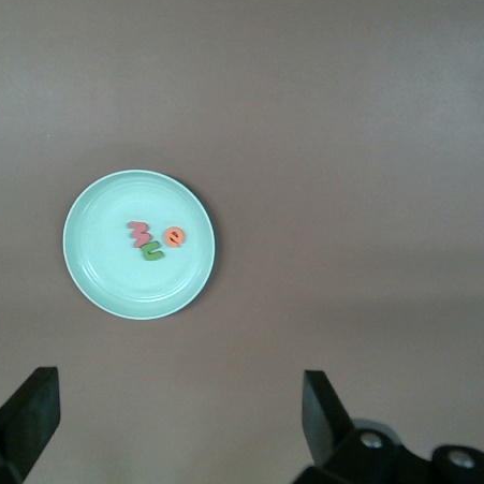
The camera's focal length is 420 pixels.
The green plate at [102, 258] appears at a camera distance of 56 cm.
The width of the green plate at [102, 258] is 20 cm.
